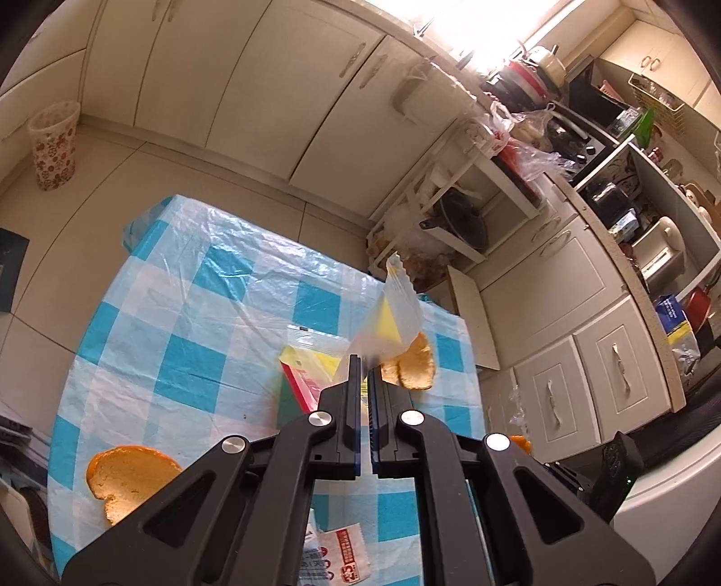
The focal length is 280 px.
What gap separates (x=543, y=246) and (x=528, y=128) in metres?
0.502

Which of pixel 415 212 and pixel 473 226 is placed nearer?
pixel 415 212

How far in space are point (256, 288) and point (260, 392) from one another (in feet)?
0.355

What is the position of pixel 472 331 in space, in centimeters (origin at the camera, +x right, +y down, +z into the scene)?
(34.8, 11.8, 79.6)

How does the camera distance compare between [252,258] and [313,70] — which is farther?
[313,70]

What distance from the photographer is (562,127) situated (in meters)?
0.879

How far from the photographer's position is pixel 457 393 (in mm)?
360

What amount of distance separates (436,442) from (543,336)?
2.714ft

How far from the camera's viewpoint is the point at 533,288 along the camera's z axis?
777mm

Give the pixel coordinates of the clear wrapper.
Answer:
[392,315]

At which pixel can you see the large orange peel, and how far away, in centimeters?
[417, 365], 33.1 centimeters

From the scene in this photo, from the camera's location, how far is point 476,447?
0.225 ft

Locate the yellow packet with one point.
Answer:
(311,356)

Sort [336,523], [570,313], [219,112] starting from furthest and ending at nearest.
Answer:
[219,112]
[570,313]
[336,523]

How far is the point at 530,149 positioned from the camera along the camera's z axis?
69.1 centimetres

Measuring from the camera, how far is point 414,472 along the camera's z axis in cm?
6.6

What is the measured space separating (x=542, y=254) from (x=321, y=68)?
36.36 inches

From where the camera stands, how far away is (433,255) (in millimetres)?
1024

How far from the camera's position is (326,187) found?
100.1 cm

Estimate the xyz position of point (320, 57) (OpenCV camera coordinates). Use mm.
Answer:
(-117, -707, 608)
